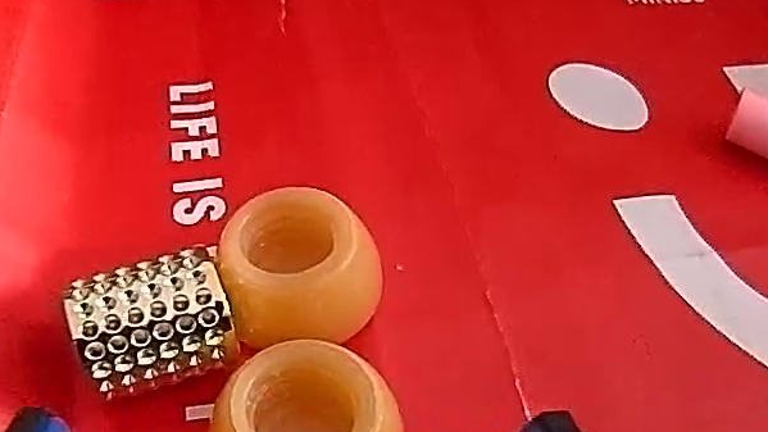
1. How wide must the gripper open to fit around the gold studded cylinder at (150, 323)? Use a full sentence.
The gold studded cylinder at (150, 323) is approximately 30 mm in width.
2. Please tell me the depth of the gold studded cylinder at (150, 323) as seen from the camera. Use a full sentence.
Relative to the camera, the gold studded cylinder at (150, 323) sits at a depth of 147 mm.
